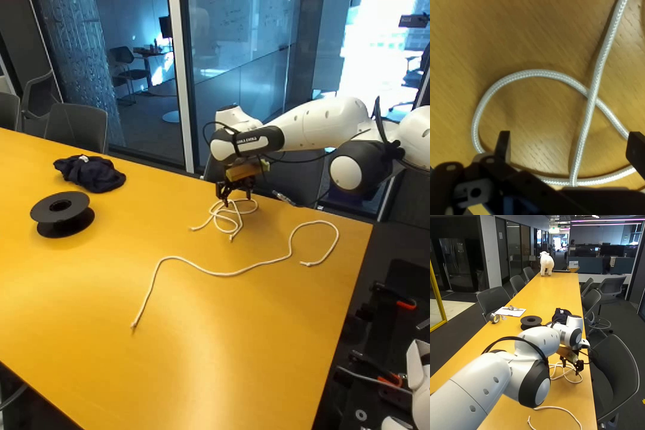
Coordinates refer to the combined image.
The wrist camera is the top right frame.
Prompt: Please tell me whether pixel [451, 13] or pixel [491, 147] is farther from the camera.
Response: pixel [491, 147]

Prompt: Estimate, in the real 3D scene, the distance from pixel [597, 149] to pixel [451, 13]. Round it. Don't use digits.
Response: sixteen centimetres

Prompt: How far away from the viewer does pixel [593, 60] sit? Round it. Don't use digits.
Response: seventeen centimetres

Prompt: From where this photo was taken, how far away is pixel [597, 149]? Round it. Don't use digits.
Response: nineteen centimetres

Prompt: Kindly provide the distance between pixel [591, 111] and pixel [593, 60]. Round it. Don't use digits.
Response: four centimetres

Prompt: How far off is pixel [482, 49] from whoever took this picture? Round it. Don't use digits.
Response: seventeen centimetres

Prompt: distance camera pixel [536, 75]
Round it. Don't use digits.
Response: seventeen centimetres

